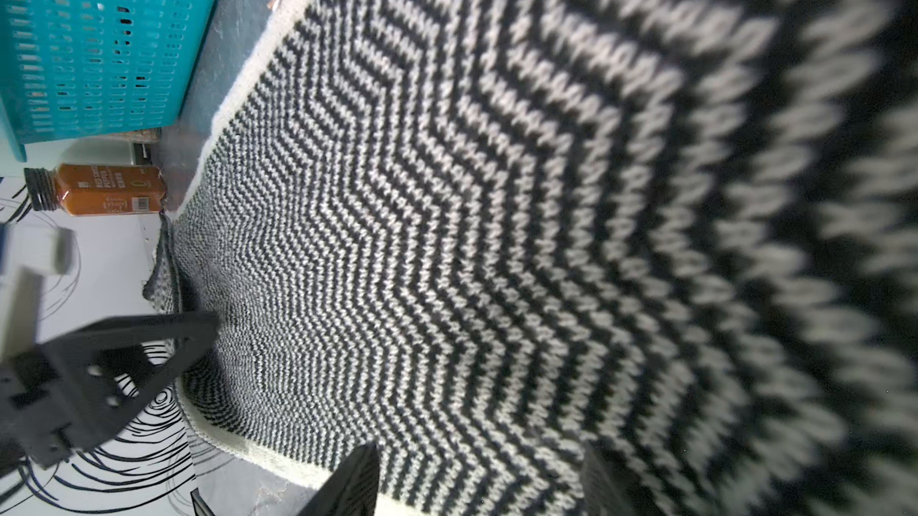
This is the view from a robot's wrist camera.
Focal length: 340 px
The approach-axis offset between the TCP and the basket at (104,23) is 7 inches.
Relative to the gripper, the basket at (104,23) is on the left.
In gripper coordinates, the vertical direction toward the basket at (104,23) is up.
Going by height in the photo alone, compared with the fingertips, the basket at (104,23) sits higher.
